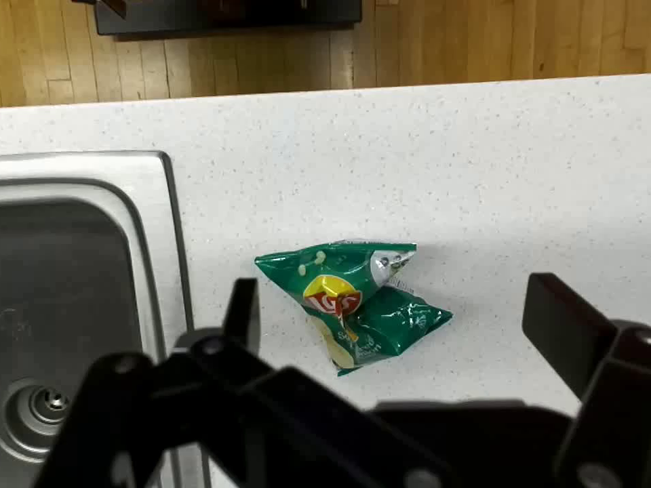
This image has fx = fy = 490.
**Guess how far the spot at pixel (339,70) is from the lens.**
124.9cm

**What's the range from the camera to the spot at pixel (241,245)?**
44.6cm

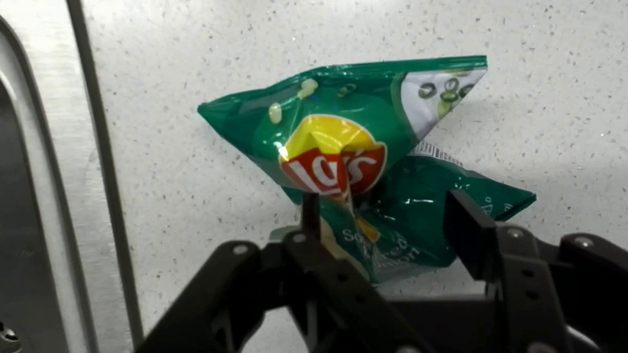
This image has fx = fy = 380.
**Guess how far the spot at pixel (213,324) is from the lens.**
8.8cm

**What's the range from the camera to the spot at pixel (480,317)?**
8.7cm

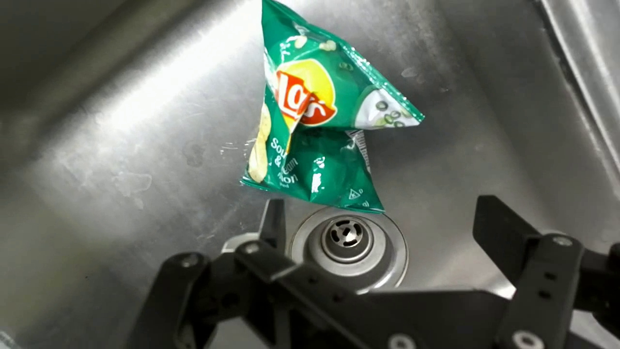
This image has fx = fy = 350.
**Guess how far the spot at pixel (159,170) is from the lens.**
32.0cm

**What's the range from the camera to the spot at pixel (449,81)?**
28.0cm

